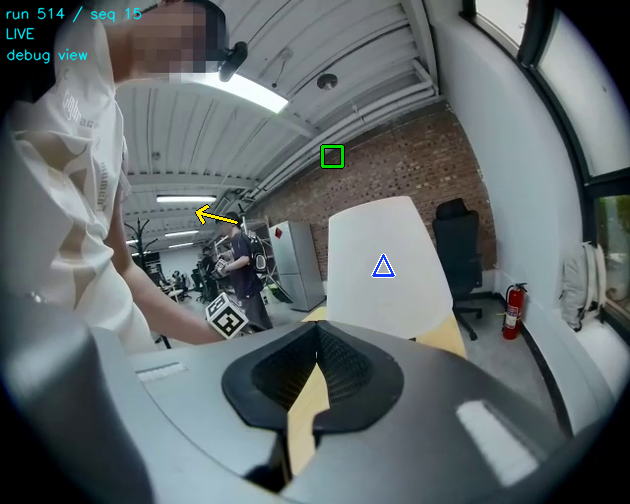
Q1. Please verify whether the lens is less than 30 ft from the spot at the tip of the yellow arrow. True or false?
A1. True.

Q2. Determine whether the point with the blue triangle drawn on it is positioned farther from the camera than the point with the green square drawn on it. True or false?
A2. False.

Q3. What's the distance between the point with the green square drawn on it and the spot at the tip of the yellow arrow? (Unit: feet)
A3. 13.5

